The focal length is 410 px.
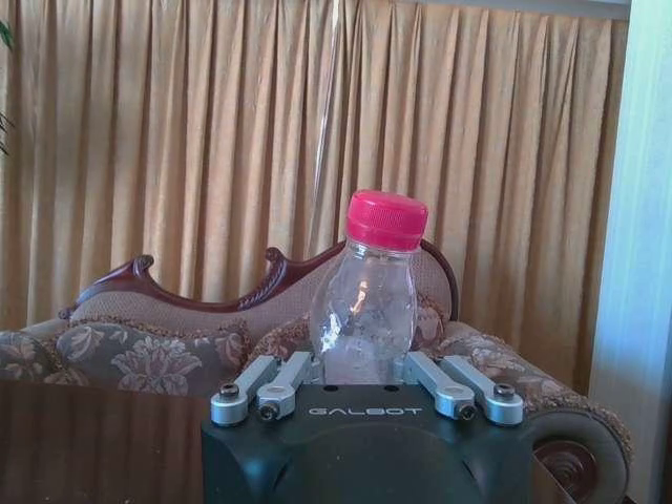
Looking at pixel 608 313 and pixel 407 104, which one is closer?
pixel 608 313

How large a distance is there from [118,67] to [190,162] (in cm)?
65.0

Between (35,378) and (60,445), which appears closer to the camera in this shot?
(60,445)

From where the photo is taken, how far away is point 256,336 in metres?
1.63

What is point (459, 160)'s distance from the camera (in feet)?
7.54

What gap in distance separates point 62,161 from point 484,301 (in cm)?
249.6

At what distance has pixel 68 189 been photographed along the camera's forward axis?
2.27 m

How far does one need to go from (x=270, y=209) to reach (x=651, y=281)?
1.78 m

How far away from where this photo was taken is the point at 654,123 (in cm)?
165.8

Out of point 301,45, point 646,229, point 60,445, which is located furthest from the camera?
point 301,45

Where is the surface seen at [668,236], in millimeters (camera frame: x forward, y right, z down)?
(1547, 1281, -70)

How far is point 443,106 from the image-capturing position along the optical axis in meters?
2.28

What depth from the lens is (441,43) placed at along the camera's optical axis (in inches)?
89.29

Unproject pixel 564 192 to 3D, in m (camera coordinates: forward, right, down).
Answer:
(2.317, 1.325, -0.356)

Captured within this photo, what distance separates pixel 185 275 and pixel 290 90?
117.6cm

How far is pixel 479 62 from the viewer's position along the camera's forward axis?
2265mm

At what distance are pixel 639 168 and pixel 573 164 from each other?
0.61 meters

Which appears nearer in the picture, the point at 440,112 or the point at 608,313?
the point at 608,313

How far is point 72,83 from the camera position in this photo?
223.5cm

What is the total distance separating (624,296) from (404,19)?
1.79 meters

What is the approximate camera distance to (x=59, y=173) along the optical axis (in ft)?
7.43

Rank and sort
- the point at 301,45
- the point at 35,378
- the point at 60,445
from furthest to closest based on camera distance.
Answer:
1. the point at 301,45
2. the point at 35,378
3. the point at 60,445

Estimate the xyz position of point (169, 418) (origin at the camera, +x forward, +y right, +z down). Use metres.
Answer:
(0.531, -0.210, 0.213)
